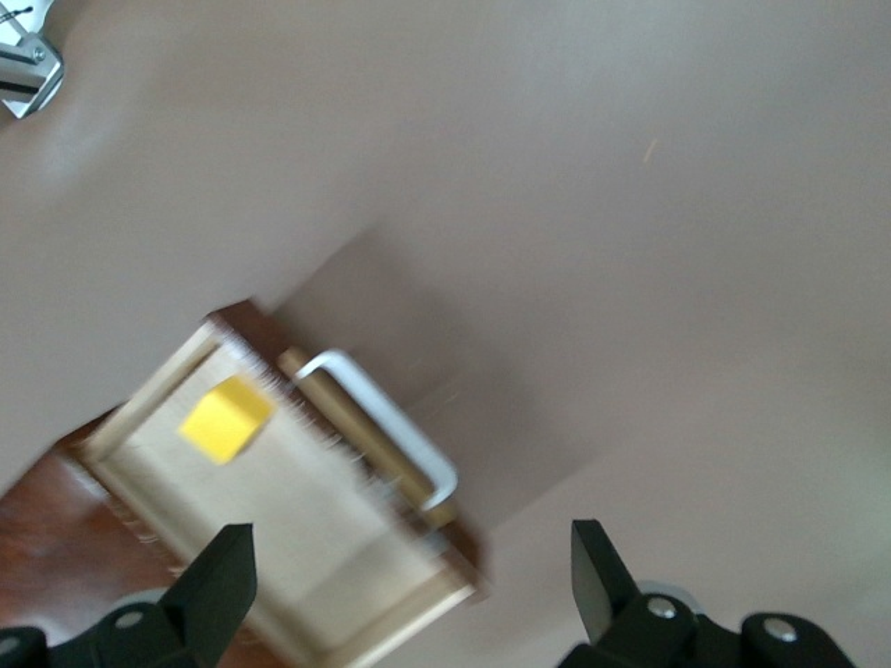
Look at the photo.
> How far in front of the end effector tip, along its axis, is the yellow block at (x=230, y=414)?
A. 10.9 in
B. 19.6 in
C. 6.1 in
A.
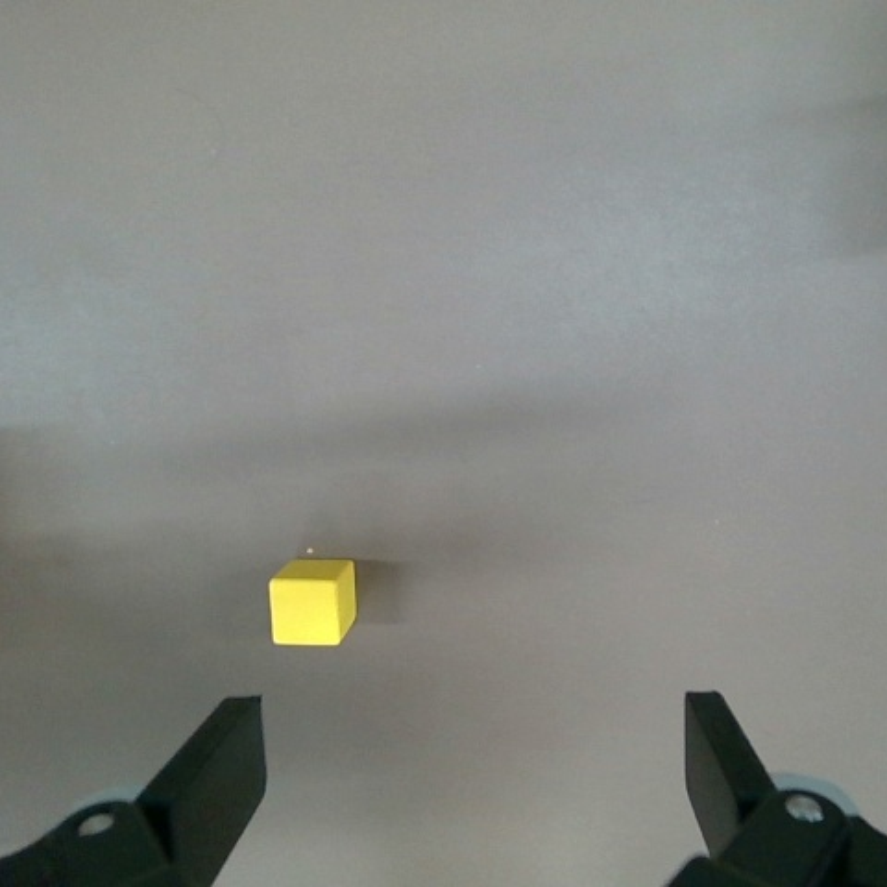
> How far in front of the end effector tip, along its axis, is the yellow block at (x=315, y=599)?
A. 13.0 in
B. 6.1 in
A.
